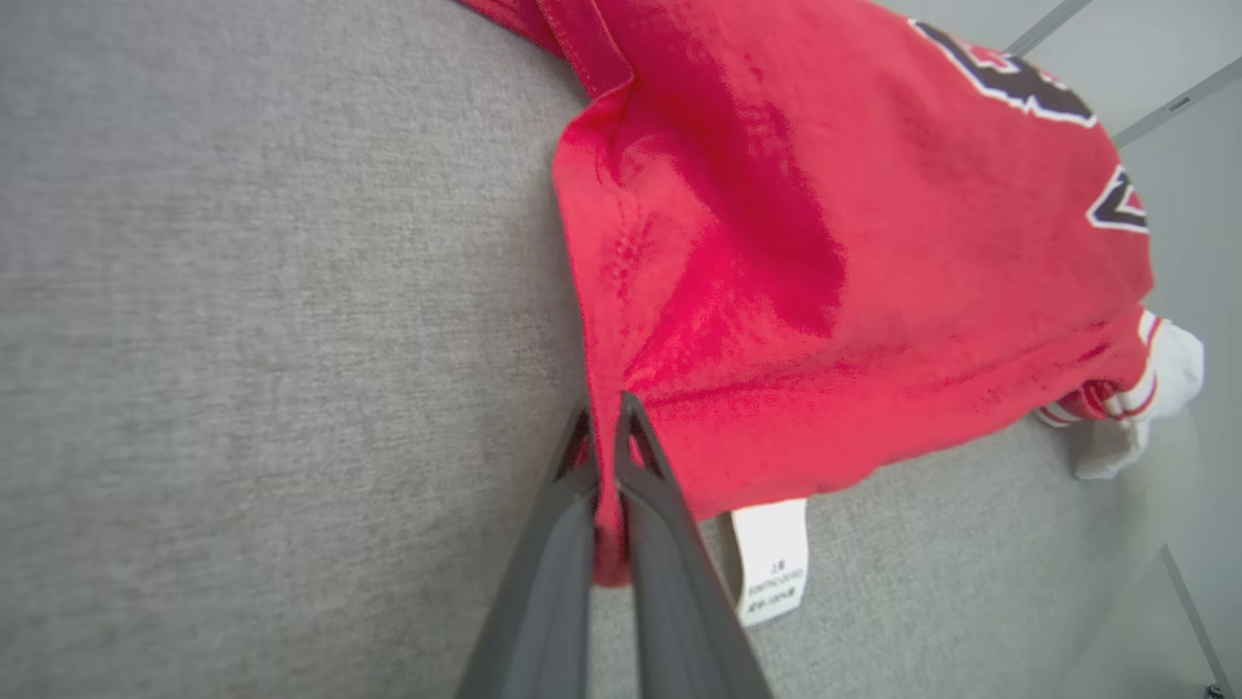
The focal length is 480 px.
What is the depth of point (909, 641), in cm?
14.0
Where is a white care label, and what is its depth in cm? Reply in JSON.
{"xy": [769, 525], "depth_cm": 11.9}
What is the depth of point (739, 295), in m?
0.131
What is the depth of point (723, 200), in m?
0.136
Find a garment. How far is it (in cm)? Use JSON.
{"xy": [856, 219], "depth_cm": 13.0}
